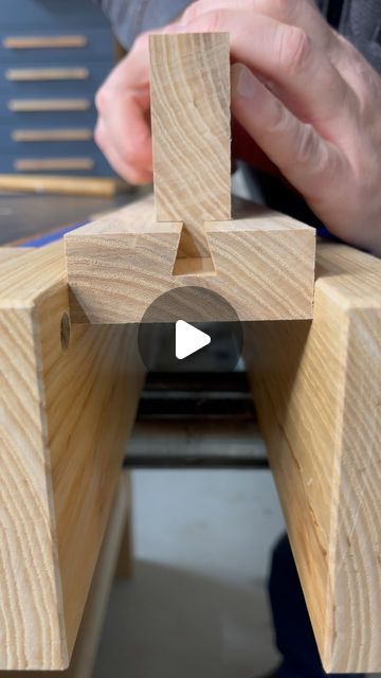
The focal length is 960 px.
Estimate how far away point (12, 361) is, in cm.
23.9
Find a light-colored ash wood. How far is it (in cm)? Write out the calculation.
Position in the image: (149, 259)
Endpoints: (69, 267), (312, 263)
Size in the image = √((312 - 69)² + (267 - 263)²) = 243 px
Actual size ≈ 6.7 cm
Distance = focal length · actual size / size in the image = 960 · 6.7 / 243 = 26.5 cm
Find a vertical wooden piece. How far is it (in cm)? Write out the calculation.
Position in the image: (192, 132)
Endpoints: (187, 35), (194, 255)
Size in the image = √((194 - 187)² + (255 - 35)²) = 220 px
Actual size ≈ 6.5 cm
Distance = focal length · actual size / size in the image = 960 · 6.5 / 220 = 28.4 cm
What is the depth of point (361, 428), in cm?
24.4
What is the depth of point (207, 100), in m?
0.280
